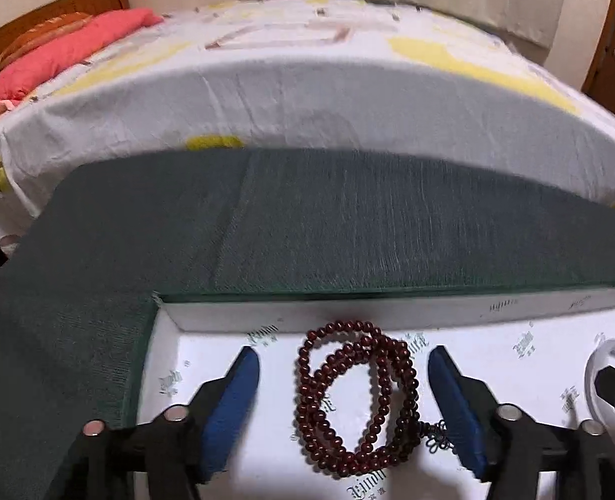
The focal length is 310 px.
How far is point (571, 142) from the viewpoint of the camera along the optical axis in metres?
0.248

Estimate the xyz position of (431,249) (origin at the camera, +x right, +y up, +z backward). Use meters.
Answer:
(0.089, 0.001, -0.211)

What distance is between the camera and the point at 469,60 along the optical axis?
31.7 cm

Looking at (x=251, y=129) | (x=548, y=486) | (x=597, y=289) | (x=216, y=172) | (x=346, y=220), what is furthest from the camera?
(x=251, y=129)

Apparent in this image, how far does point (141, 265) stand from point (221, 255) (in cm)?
5.9

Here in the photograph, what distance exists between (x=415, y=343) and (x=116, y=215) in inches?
10.39

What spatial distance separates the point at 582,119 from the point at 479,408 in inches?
15.19

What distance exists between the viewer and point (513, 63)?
0.394 meters

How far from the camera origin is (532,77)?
0.338 metres

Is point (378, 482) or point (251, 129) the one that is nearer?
point (378, 482)

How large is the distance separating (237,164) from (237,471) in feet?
0.847

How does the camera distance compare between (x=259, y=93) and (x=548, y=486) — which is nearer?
(x=548, y=486)

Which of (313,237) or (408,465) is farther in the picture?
(313,237)

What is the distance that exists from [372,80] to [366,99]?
0.072ft

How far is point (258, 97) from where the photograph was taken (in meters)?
0.298

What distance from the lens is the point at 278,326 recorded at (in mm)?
147

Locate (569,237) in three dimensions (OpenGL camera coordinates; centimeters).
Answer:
(25.2, 1.8, -21.9)

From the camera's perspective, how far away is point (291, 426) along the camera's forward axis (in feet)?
0.403

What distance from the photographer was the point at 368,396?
5.09 inches

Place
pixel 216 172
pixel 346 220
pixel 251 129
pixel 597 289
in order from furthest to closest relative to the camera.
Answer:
1. pixel 251 129
2. pixel 216 172
3. pixel 346 220
4. pixel 597 289

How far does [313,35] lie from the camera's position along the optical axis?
380mm

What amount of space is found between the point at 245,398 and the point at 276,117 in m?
0.284

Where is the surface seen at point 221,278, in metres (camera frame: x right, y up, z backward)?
(-0.057, -0.018, -0.199)
